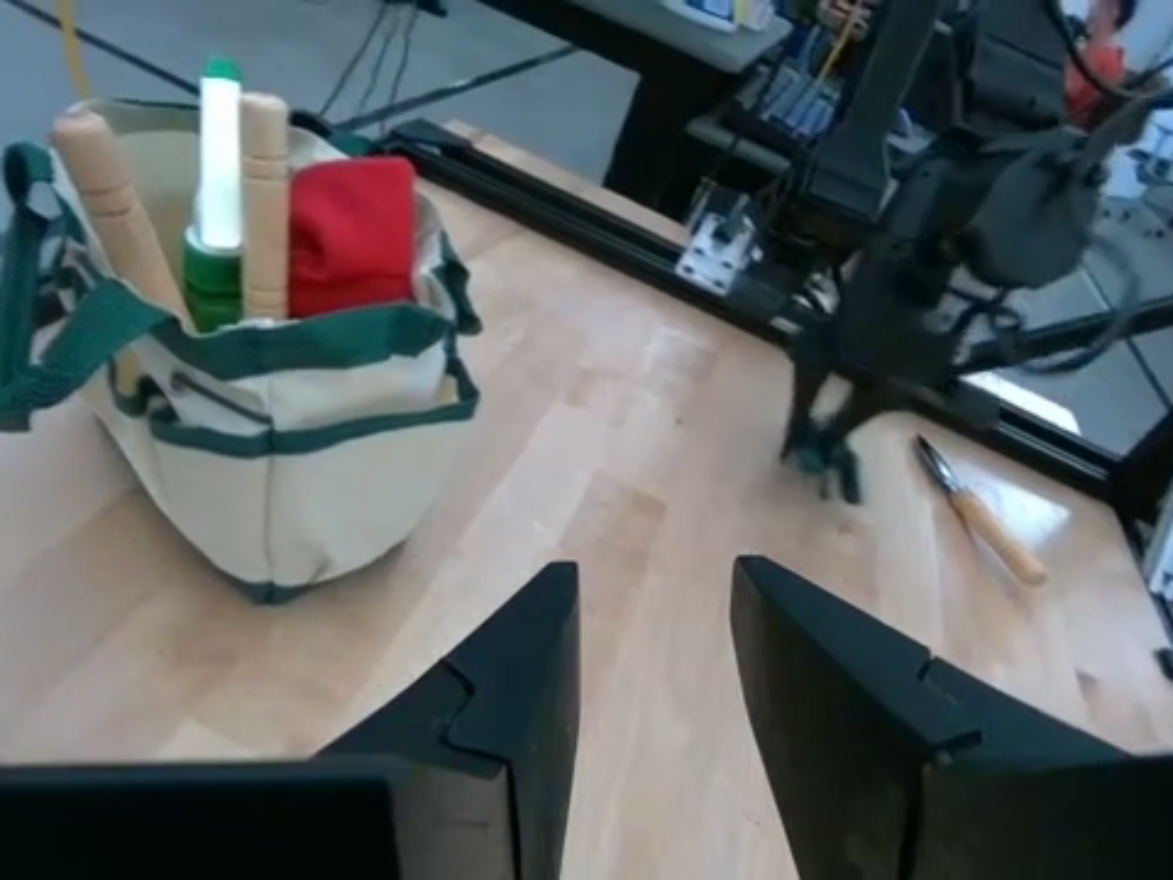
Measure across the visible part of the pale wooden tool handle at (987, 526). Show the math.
Actual size ≈ 8.9 cm
Endpoints: (955, 493), (1041, 583)
Apparent size = sqrt((1041 - 955)^2 + (583 - 493)^2) = 124 px
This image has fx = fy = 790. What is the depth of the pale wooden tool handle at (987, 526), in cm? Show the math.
Distance from the camera = focal length * actual size / apparent size = 790 * 8.9 / 124 = 56.7 cm
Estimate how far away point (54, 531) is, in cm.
33.3
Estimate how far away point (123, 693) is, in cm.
29.3
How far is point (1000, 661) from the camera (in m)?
0.482
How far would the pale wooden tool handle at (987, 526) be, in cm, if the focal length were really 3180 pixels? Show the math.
Distance from the camera = focal length * actual size / apparent size = 3180 * 8.9 / 124 = 228.2 cm
